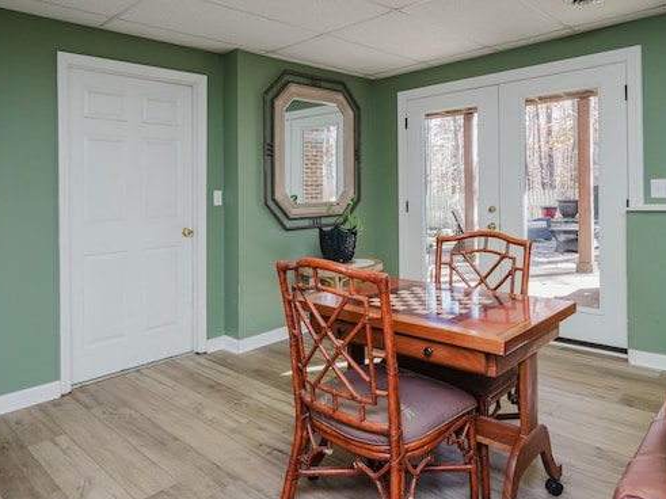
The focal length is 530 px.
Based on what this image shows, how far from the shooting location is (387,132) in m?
4.93

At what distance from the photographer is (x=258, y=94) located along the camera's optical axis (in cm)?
402

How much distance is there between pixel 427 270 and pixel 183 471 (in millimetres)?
2982

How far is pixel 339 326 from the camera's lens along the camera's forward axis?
2053mm

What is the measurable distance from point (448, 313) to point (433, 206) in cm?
280

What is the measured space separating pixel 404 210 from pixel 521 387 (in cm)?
307

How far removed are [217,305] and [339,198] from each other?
145 centimetres

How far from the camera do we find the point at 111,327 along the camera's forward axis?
3492mm

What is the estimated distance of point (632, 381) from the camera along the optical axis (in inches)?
125

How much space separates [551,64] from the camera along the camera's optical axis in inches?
150

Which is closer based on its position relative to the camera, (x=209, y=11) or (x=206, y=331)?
(x=209, y=11)

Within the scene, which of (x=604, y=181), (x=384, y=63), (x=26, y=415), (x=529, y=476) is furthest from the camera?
(x=384, y=63)

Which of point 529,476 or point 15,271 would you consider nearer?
point 529,476

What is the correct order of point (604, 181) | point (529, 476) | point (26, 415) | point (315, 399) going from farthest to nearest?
1. point (604, 181)
2. point (26, 415)
3. point (529, 476)
4. point (315, 399)

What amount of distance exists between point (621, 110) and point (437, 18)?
54.9 inches

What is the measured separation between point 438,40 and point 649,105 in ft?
4.70

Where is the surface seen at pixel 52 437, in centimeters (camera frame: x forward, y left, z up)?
(260, 139, -93)

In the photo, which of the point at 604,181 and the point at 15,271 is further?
the point at 604,181

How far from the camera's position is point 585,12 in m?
3.23

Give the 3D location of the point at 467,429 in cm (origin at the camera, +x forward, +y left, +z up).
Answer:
(187, -48, -64)

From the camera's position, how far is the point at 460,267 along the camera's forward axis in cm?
474

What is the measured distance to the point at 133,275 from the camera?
3.60 meters

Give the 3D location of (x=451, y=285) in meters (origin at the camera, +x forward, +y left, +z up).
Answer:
(2.58, -0.58, -0.18)
